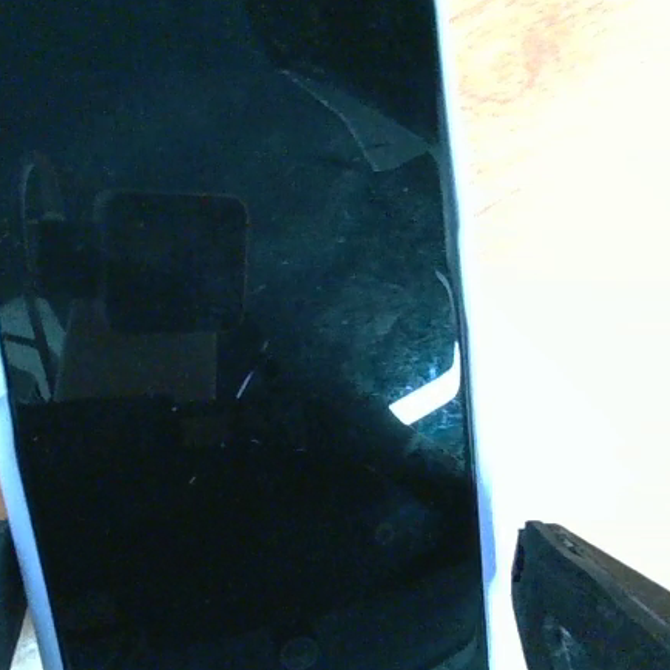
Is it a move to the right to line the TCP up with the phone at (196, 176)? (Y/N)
N
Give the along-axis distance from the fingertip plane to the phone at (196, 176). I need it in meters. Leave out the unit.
0.016
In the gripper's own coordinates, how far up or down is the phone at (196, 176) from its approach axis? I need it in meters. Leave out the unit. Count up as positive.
0.056
